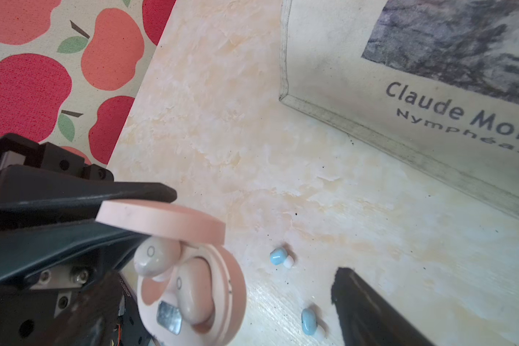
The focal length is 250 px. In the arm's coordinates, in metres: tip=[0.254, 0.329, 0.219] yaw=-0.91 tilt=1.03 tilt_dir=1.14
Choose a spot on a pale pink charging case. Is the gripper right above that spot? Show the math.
Pale pink charging case: pixel (224, 313)
Going straight down, the gripper lands at: (226, 284)
Error right in the picture ≈ 0.000 m
Error up in the picture ≈ -0.009 m
Picture right, in the arm's axes = (cos(yaw), sin(yaw)) = (cos(-0.91), sin(-0.91)) = (0.614, -0.790)
Picture up, in the arm's axes = (-sin(yaw), cos(yaw)) = (0.790, 0.614)
Move = error right · picture right + error up · picture up = 0.000 · (0.614, -0.790) + (-0.009) · (0.790, 0.614) = (-0.007, -0.006) m
Goal = tip + move = (0.254, 0.329) + (-0.007, -0.006) = (0.247, 0.323) m
Distance to move = √((-0.007)² + (-0.006)²) = 0.009 m
Lined up (within 0.02 m)? 0.009 < 0.02, so yes
